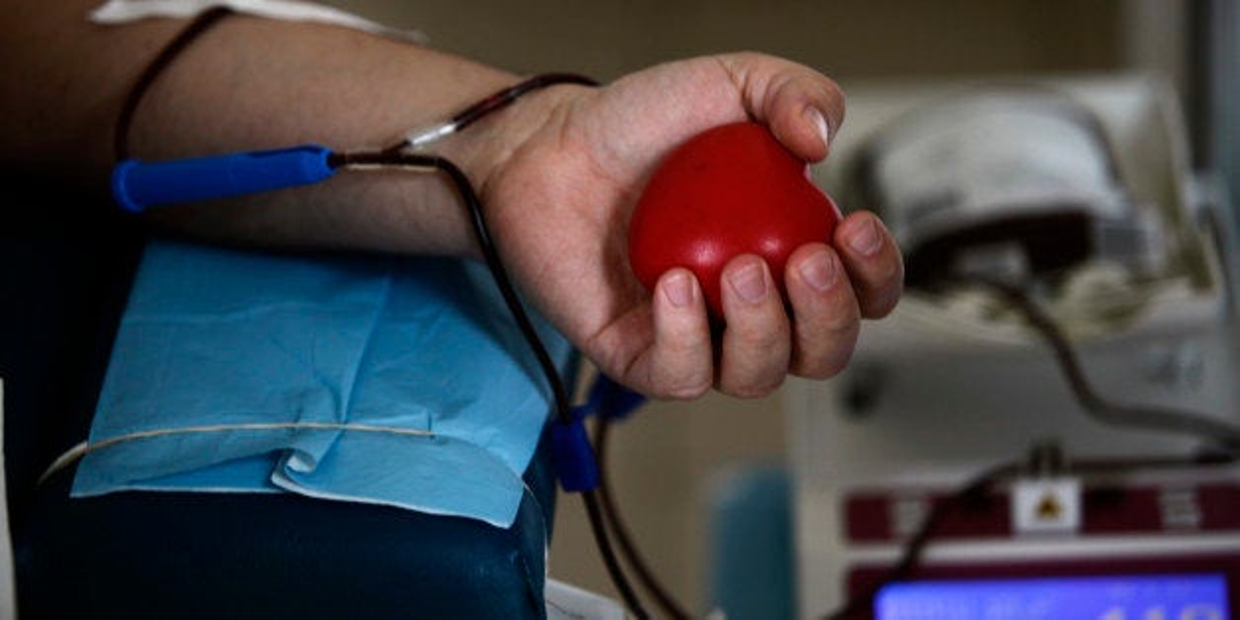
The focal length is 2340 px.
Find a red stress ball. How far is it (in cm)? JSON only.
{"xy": [727, 208], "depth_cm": 78.6}
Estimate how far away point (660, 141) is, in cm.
86.2
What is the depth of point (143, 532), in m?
0.791
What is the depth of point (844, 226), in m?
0.791
